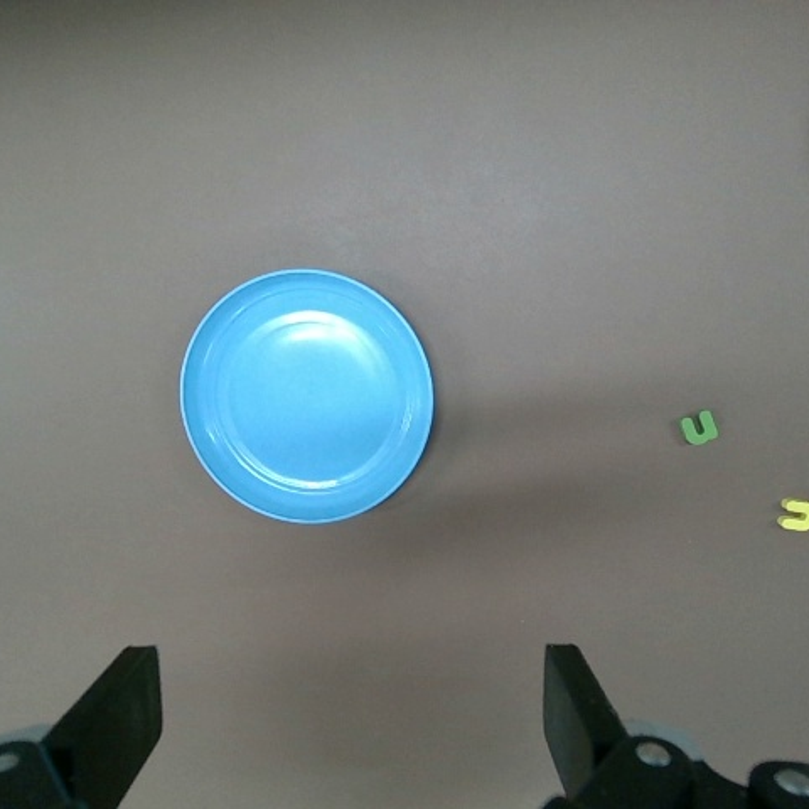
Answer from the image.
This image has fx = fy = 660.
offset from gripper axis to the blue plate @ (309,398) ... Left 0.059 m and up 0.041 m
forward end effector travel left to the blue plate @ (309,398) ... 0.365 m
